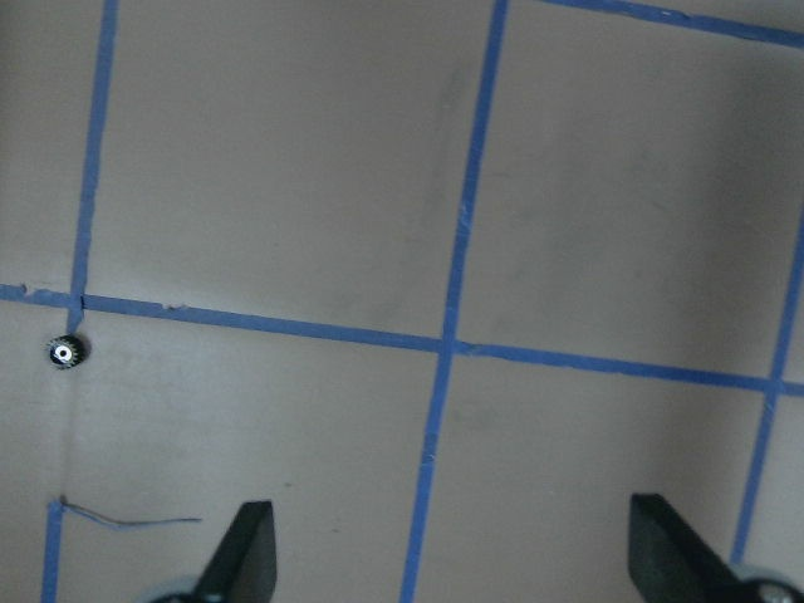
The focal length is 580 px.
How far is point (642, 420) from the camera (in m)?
0.414
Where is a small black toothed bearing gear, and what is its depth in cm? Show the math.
Location: (65, 351)
Edge pixels: (49, 356), (84, 347)
Apparent size = √((84 - 49)² + (356 - 347)²) = 36 px
True size ≈ 2.4 cm
Distance = focal length · true size / apparent size = 580 · 2.4 / 36 = 38.7 cm
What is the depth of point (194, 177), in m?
0.379
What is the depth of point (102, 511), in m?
0.398
